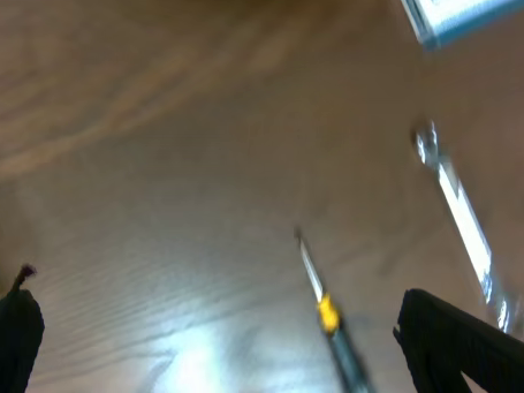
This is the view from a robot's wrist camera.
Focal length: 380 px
To reach the screwdriver, the hand has to go right.
The side of the gripper that the shiny wrench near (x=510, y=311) is on is the right.
Ignoring sideways offset, the screwdriver is ahead of the fingertips along the gripper's axis by 14.8 cm.
